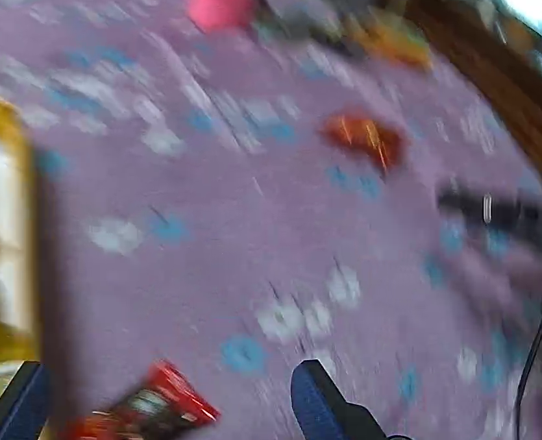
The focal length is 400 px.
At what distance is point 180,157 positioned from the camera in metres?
0.283

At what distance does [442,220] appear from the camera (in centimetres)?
32.9

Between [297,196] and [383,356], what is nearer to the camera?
[383,356]

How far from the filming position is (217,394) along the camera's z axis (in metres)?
0.176

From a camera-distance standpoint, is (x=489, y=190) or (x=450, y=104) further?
(x=450, y=104)

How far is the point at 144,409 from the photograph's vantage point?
6.21 inches

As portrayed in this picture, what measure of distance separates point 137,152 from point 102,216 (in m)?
0.068

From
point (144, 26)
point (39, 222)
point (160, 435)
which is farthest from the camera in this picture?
point (144, 26)

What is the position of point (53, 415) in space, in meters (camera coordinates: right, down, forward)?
(-0.093, 0.087, 0.142)

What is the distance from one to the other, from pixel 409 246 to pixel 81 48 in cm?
34.6

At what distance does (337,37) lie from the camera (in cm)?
54.7

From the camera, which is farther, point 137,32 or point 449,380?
point 137,32

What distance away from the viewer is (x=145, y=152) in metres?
0.277

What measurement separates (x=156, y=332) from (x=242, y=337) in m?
0.045

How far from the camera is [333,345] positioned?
215 mm

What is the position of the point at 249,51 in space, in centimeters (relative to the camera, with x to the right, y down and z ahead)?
(-1.7, -19.8, 44.4)

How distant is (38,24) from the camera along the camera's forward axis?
1.323 ft

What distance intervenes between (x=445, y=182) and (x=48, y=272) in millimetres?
341

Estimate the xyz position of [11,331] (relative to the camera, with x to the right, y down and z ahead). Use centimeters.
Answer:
(-10.8, 4.7, 13.9)

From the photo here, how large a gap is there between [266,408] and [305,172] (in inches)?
7.36

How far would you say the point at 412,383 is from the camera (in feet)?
0.695

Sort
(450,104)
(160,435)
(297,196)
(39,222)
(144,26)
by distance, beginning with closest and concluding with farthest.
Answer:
(160,435) < (39,222) < (297,196) < (144,26) < (450,104)

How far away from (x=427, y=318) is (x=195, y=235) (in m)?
0.162
